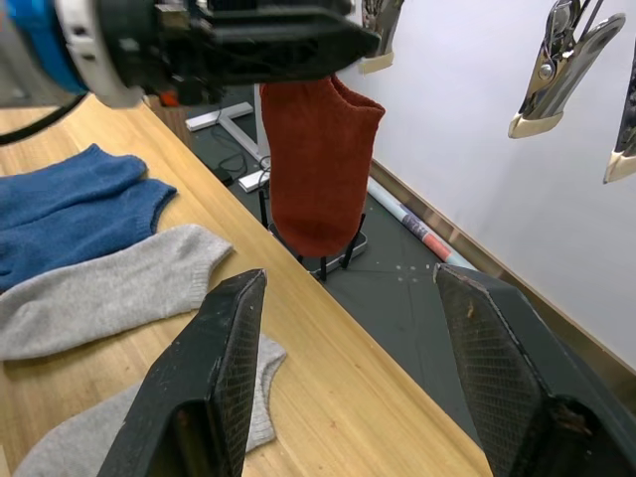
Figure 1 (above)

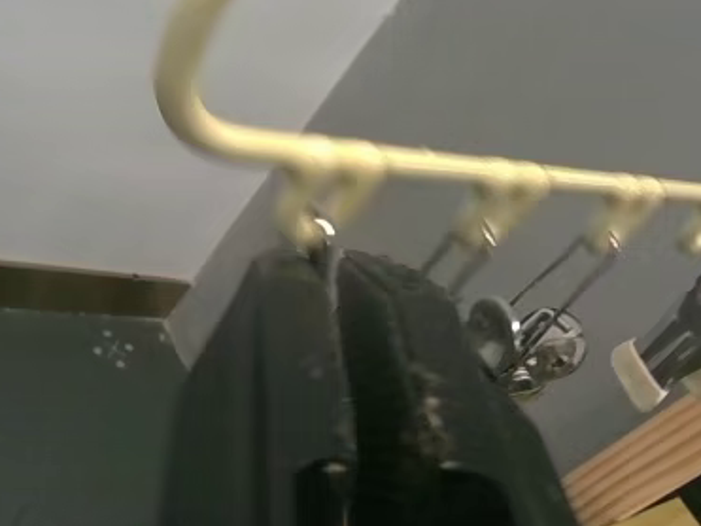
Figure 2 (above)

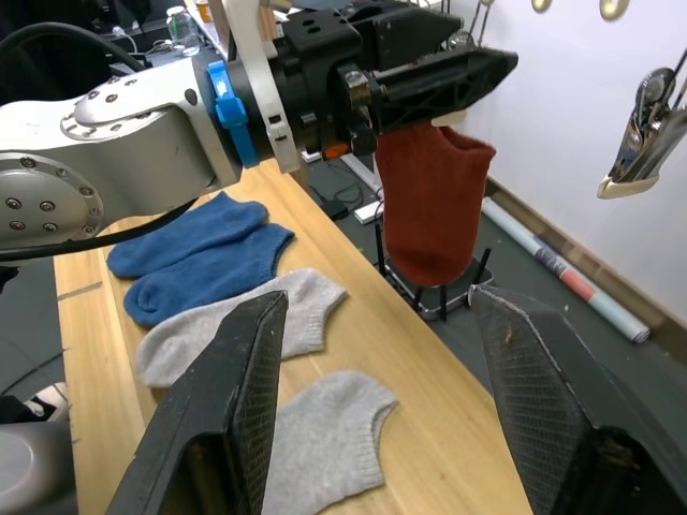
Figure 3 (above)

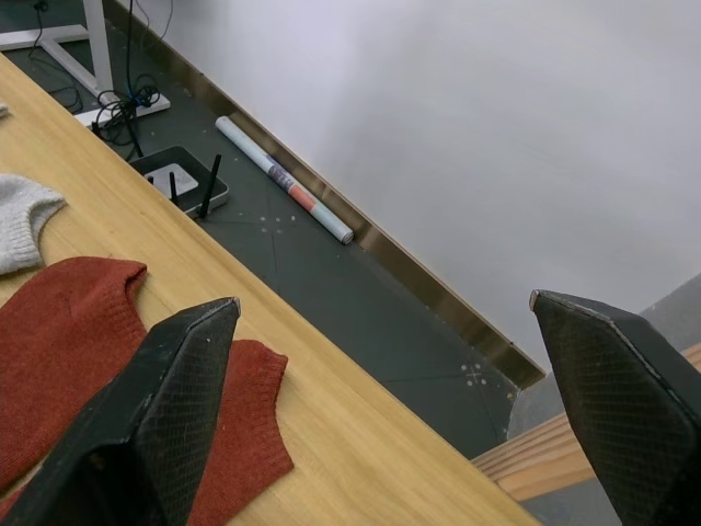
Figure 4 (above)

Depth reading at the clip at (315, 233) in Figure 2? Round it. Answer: Approx. 10 cm.
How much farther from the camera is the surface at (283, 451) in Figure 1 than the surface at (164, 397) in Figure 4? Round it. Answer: 21 cm.
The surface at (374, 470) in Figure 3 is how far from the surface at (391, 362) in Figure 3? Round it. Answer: Approx. 9 cm.
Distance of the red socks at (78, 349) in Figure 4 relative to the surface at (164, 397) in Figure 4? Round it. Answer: Approx. 26 cm.
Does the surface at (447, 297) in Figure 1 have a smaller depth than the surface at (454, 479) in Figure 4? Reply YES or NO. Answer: YES.
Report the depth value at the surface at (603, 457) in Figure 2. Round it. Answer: Approx. 58 cm.
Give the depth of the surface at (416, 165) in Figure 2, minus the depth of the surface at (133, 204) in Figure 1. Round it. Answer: -29 cm.
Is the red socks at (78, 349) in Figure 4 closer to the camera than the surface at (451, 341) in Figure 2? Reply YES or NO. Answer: NO.
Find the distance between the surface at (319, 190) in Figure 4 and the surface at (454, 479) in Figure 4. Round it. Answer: Approx. 109 cm.
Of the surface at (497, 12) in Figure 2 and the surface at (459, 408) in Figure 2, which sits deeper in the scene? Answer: The surface at (497, 12) in Figure 2.
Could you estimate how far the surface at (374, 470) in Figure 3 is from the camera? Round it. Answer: Approx. 31 cm.
